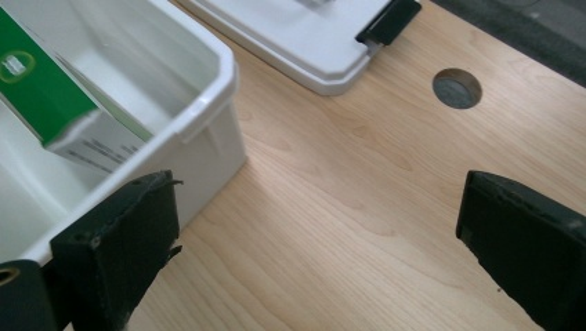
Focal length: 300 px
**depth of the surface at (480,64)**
Around 31.2 centimetres.

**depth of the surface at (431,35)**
Around 32.5 centimetres.

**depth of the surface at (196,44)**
Around 17.2 centimetres.

